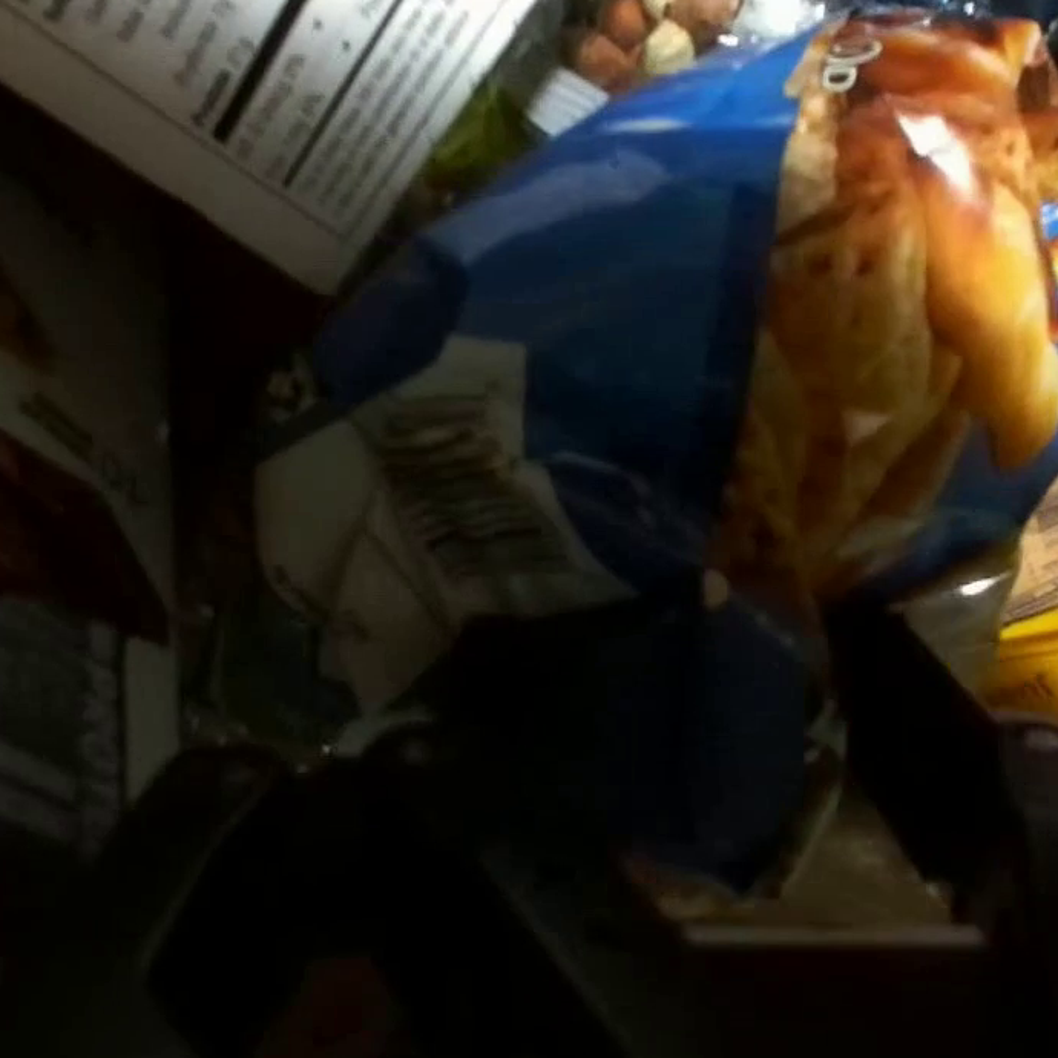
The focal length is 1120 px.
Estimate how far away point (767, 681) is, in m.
0.134
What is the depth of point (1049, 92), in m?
0.172
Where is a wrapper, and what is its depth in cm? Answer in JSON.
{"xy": [701, 377], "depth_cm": 13.1}
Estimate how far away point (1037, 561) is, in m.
0.270
